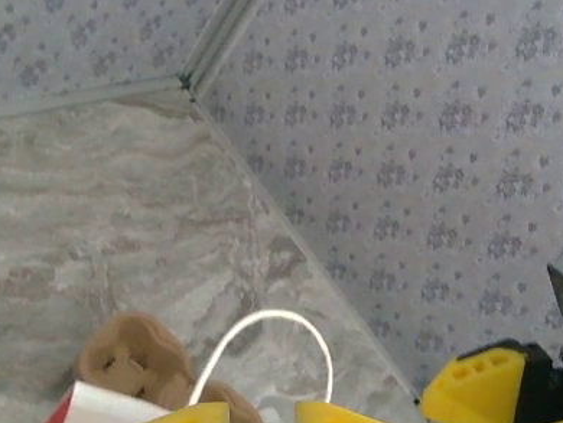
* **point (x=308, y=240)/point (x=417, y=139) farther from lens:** point (x=308, y=240)
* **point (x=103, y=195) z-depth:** 740 millimeters
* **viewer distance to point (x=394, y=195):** 848 millimeters
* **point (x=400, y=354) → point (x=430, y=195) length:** 276 millimeters
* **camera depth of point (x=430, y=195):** 814 millimeters
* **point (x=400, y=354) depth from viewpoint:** 922 millimeters
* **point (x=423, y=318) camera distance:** 876 millimeters
